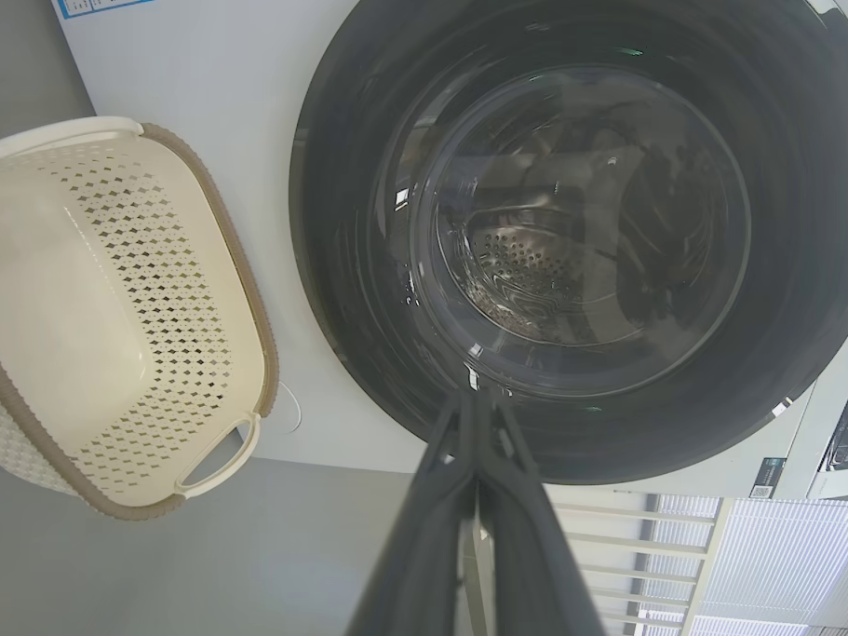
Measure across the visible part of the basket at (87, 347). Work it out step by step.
True span ≈ 27.2 cm
Edge pixels: (2, 140), (157, 514)
Span in the image = √((157 − 2)² + (514 − 140)²) = 405 px
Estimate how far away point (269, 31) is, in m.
0.339
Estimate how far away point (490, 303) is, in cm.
44.0
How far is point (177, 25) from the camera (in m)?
0.345
